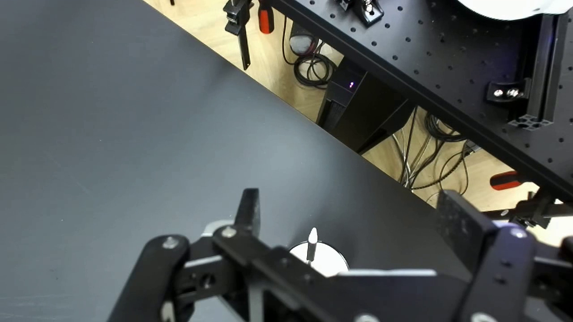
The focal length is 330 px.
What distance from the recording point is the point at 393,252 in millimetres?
505

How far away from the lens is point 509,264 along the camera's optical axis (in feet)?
0.30

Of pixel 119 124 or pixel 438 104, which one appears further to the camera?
pixel 119 124

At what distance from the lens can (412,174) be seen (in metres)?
1.35

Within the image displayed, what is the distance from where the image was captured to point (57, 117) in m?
0.52

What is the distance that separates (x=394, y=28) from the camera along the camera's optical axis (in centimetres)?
39.7

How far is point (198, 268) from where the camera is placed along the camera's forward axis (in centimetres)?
11.0

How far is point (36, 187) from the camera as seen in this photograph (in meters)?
0.50

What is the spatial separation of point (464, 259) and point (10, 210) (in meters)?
0.60

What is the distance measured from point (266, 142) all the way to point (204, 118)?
0.357 ft

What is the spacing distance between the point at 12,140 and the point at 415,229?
64.3cm

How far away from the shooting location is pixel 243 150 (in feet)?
1.73

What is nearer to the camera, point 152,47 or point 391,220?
point 391,220

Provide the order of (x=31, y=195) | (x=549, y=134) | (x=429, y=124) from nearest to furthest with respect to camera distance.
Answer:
1. (x=549, y=134)
2. (x=31, y=195)
3. (x=429, y=124)

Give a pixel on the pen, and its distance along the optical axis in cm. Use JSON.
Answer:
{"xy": [312, 244], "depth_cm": 40.1}

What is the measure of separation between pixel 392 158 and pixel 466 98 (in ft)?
3.34

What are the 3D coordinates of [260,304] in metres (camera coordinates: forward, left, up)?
(0.098, 0.008, -0.043)

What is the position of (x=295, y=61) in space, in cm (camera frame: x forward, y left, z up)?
(140.0, -3.0, 43.2)
